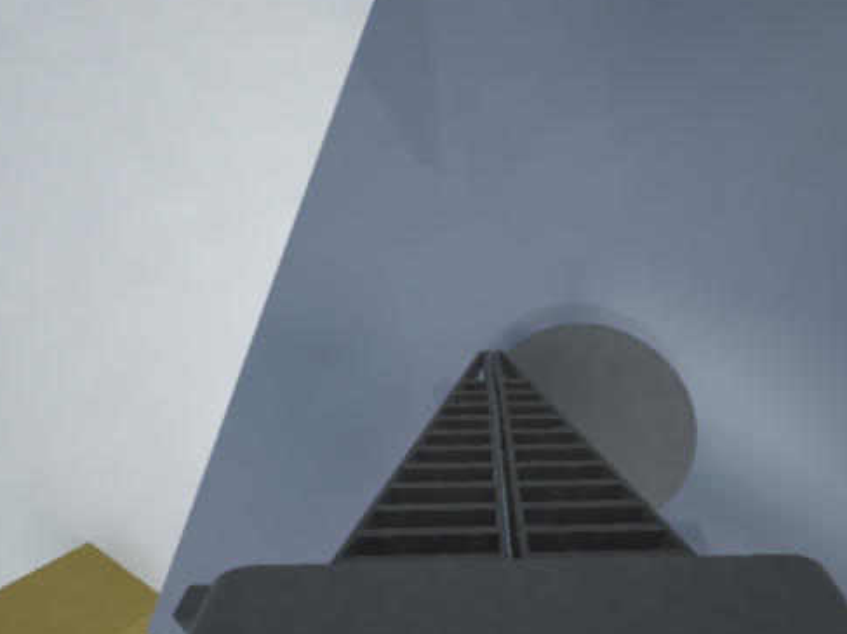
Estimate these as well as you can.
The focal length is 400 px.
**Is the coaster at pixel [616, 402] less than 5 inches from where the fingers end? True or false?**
true

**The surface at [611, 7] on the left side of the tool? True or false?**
false

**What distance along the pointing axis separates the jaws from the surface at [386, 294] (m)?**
0.055 meters

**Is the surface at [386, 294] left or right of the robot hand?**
left

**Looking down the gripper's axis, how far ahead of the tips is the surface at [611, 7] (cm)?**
8.5 centimeters

